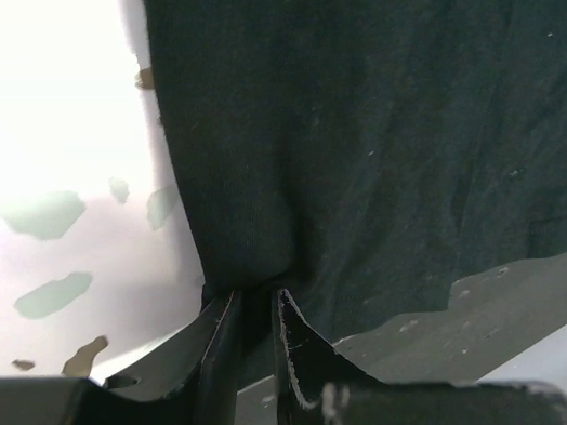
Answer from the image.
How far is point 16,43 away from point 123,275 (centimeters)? 6.6
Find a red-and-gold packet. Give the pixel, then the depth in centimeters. no red-and-gold packet in view
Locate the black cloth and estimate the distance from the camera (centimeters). 380,123, 14.0 cm
